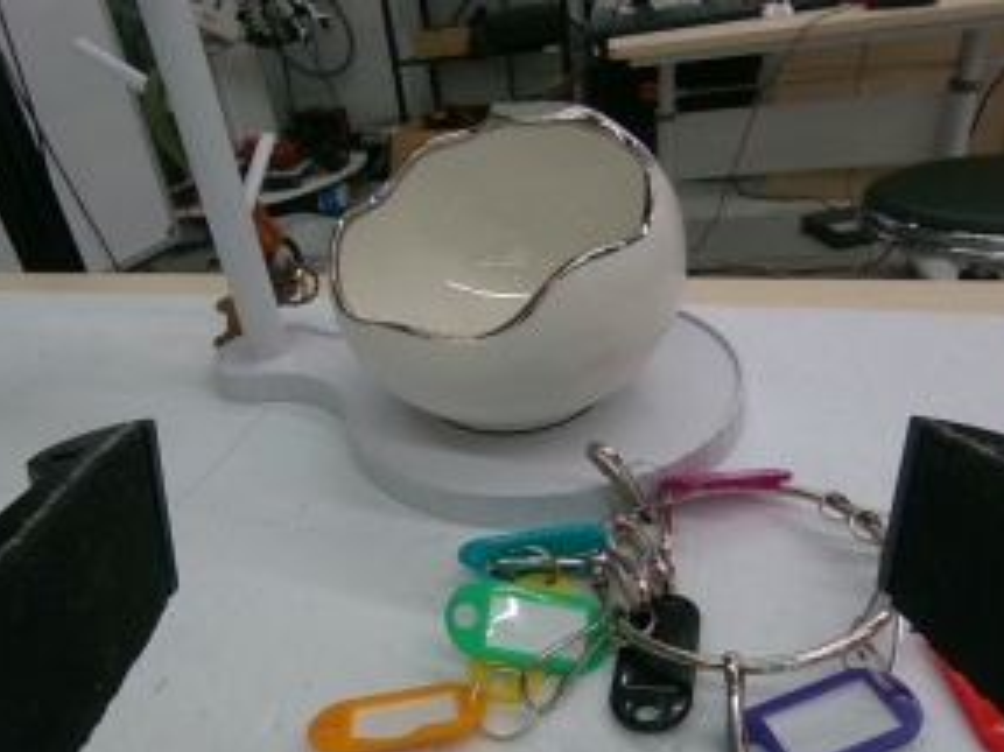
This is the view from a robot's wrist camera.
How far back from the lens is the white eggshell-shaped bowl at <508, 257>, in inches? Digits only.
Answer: 13.2
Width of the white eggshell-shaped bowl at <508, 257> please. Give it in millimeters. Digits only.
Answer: 124
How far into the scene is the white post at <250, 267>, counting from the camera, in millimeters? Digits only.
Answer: 362
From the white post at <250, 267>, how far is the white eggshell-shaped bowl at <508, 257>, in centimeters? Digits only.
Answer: 12.4
